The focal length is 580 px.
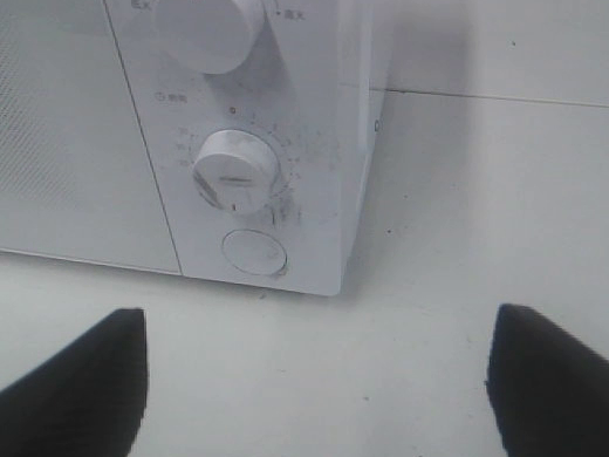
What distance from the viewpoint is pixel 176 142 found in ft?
0.889

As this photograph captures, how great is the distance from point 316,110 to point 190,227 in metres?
0.106

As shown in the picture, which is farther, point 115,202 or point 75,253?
point 75,253

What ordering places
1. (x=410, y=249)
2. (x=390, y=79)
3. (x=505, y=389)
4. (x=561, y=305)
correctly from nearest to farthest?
(x=505, y=389) → (x=561, y=305) → (x=410, y=249) → (x=390, y=79)

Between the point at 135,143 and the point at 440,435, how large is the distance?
20.2 centimetres

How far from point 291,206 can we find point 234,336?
0.092 metres

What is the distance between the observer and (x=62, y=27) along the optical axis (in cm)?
24.1

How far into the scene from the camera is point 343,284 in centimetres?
35.7

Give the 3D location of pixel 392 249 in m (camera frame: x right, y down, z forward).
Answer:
(0.057, 0.013, 0.377)

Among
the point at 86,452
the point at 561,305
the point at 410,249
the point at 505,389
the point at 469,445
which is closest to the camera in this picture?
the point at 86,452

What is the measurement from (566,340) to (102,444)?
8.0 cm

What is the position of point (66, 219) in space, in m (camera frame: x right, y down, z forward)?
(-0.132, -0.005, 0.329)

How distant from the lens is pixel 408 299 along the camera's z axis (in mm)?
348

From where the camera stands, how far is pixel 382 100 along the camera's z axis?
0.474m

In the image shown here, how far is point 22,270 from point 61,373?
314 mm

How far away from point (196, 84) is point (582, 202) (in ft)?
0.957

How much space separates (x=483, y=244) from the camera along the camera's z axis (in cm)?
37.8

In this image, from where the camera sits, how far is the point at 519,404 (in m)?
0.108

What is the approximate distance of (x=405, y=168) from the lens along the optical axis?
1.433 feet

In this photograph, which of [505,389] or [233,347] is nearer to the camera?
[505,389]

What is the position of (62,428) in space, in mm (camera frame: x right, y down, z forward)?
(-34, 28, 85)

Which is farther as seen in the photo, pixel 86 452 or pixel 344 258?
pixel 344 258

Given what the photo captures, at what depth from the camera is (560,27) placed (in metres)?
0.590
